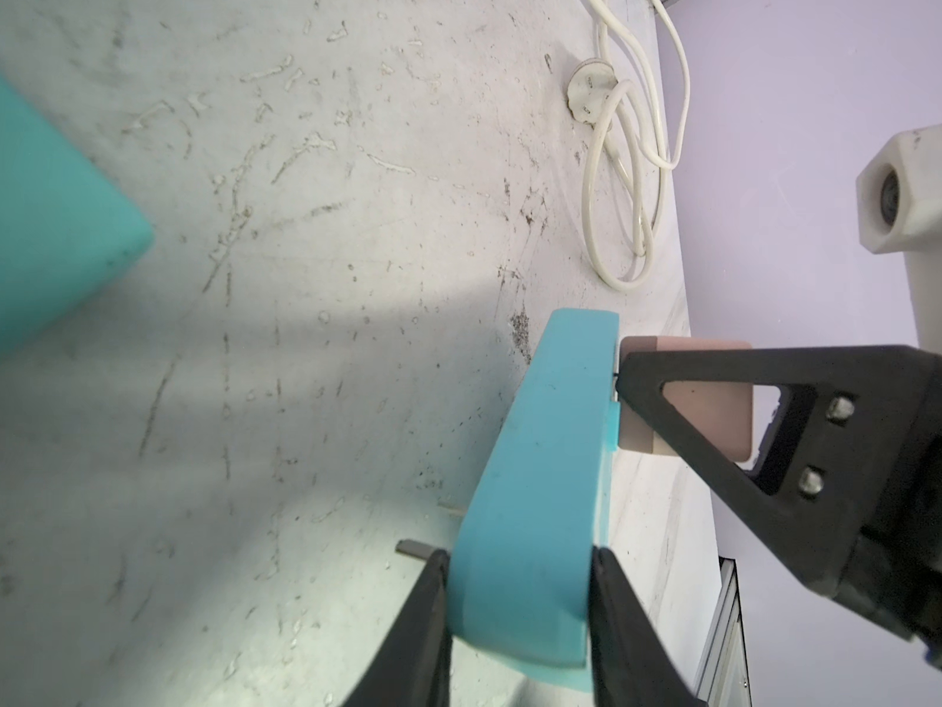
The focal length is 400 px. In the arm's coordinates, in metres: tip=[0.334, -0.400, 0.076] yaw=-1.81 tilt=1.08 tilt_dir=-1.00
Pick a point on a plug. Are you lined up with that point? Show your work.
Plug: at (708, 416)
Where the gripper would land if it went straight down: (374, 542)
Error right in the picture ~ 0.068 m
Error up in the picture ~ 0.037 m
Picture right, in the arm's axes = (cos(yaw), sin(yaw)) = (cos(-1.81), sin(-1.81)) = (-0.237, -0.972)
Picture up, in the arm's axes = (-sin(yaw), cos(yaw)) = (0.972, -0.237)
Move = error right * picture right + error up * picture up = 0.068 * (-0.237, -0.972) + 0.037 * (0.972, -0.237) = (0.020, -0.075) m
New position = tip + move = (0.334, -0.400) + (0.020, -0.075) = (0.354, -0.475) m
Distance to move = sqrt(0.020**2 + (-0.075)**2) = 0.078 m
Lined up (within 0.02 m)? 0.078 >= 0.02, so no
